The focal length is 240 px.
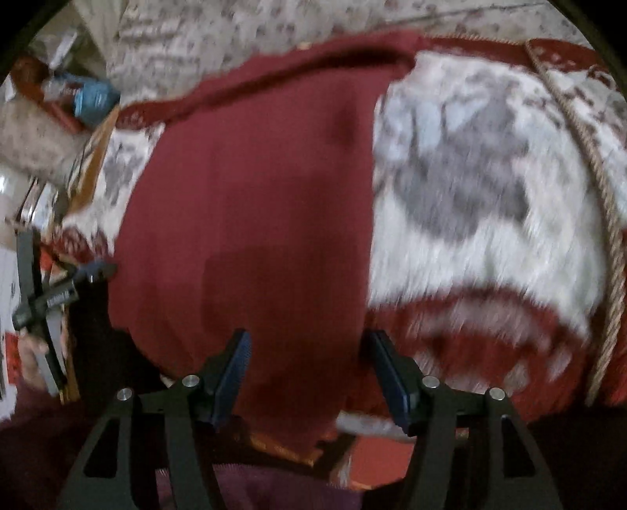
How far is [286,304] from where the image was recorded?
0.443 feet

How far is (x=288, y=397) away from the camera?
0.128 metres

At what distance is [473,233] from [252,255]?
130 mm

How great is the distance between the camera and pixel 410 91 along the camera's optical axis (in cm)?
15.0

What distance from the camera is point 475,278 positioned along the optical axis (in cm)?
9.4

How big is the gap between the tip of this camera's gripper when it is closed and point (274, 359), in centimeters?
2.7

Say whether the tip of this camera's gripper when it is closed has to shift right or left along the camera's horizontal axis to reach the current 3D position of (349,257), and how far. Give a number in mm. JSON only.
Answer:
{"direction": "right", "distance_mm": 20}

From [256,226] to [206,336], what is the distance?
8.6cm

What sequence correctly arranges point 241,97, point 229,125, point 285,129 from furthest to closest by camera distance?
point 241,97, point 229,125, point 285,129

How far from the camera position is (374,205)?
0.127 meters

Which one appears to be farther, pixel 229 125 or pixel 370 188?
pixel 229 125

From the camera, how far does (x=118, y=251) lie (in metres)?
0.255

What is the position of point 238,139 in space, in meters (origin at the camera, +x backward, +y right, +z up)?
(-0.194, -0.067, 0.123)

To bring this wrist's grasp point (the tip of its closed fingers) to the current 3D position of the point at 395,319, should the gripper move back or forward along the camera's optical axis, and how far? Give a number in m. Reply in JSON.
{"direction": "back", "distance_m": 0.019}

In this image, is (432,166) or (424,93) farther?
(424,93)

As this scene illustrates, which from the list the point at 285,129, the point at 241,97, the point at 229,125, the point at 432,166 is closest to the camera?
the point at 432,166

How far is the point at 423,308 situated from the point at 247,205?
0.434 ft

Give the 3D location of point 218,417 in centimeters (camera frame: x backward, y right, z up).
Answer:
(-6.5, -3.0, -4.9)

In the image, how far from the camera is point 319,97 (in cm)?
17.0

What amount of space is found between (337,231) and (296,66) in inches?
8.04

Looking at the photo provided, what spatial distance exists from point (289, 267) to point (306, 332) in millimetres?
38

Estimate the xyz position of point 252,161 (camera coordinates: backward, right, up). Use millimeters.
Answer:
(-175, -46, 87)

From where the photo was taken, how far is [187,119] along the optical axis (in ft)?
0.909

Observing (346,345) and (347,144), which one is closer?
(346,345)

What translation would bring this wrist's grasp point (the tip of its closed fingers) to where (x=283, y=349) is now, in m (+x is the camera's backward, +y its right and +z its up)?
(-0.003, -0.016, -0.008)

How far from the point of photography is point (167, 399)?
0.205 feet

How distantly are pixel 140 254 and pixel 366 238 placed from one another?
24.0 centimetres
